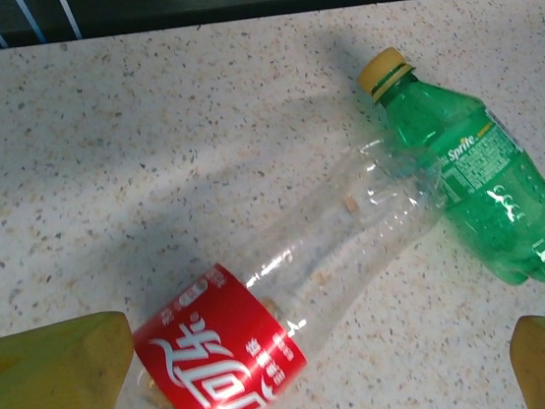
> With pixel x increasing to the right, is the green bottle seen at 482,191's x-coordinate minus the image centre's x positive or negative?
Positive.
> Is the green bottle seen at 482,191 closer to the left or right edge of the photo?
Right.
